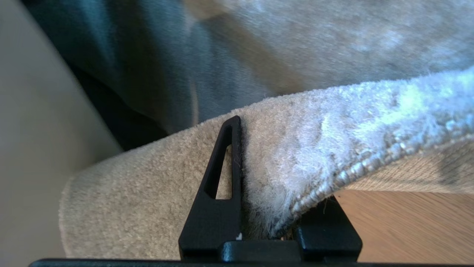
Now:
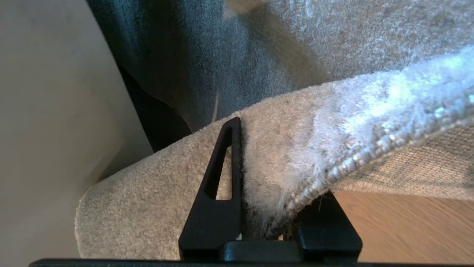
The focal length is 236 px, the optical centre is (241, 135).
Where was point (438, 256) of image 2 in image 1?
[433, 248]
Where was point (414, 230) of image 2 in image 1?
[403, 223]
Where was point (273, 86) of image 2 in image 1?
[243, 86]
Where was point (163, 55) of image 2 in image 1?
[140, 68]
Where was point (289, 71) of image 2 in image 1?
[254, 69]
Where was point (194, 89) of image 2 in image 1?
[173, 100]
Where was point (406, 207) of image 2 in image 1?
[390, 198]
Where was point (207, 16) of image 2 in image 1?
[172, 24]
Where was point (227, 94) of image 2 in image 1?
[203, 100]
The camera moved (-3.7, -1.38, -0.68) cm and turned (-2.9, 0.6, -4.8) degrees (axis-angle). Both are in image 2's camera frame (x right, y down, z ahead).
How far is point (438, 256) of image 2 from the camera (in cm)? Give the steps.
Match in image 1: (433, 248)
Lens distortion: small
Corrected for the turn = (433, 248) rotated by (2.9, -0.6, 4.8) degrees = (415, 248)
Parallax in x = 415 - 438 = -23 px
Pixels from centre = 415 - 241 = 174 px
Depth = (focal length * move right - pixels from centre * move ahead) / parallax = (236 * (-3.7) - 174 * (-0.68)) / (-23) = (-873.2 - (-118.32)) / (-23) = -754.88 / (-23) = 32.8 cm
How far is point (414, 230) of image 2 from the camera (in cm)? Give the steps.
Match in image 1: (403, 223)
Lens distortion: small
Corrected for the turn = (403, 223) rotated by (2.9, -0.6, 4.8) degrees = (389, 222)
Parallax in x = 389 - 414 = -25 px
Pixels from centre = 389 - 241 = 148 px
Depth = (focal length * move right - pixels from centre * move ahead) / parallax = (236 * (-3.7) - 148 * (-0.68)) / (-25) = (-873.2 - (-100.64)) / (-25) = -772.56 / (-25) = 30.9 cm
